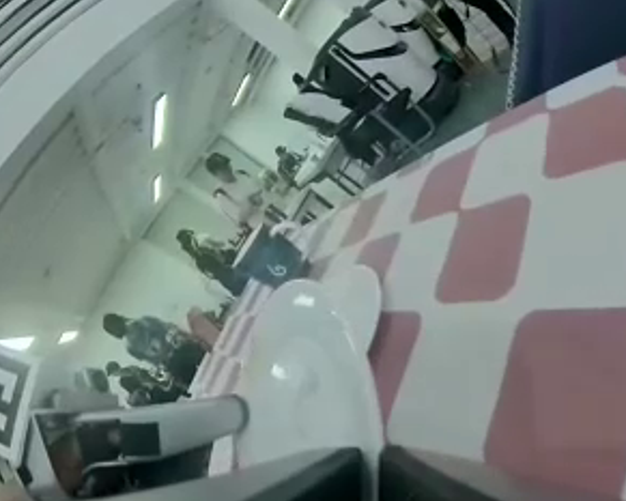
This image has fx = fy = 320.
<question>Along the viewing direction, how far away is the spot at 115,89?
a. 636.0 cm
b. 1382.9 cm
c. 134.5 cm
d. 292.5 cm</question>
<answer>d.</answer>
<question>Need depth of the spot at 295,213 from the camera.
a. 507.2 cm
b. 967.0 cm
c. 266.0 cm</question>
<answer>c.</answer>
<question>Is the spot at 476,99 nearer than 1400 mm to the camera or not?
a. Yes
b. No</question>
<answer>b.</answer>
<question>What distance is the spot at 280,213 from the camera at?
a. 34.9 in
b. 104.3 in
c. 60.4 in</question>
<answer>b.</answer>
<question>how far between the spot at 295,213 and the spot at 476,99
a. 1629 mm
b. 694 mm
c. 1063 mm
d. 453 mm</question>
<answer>a.</answer>
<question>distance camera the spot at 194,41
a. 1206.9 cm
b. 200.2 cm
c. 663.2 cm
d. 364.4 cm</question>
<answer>d.</answer>
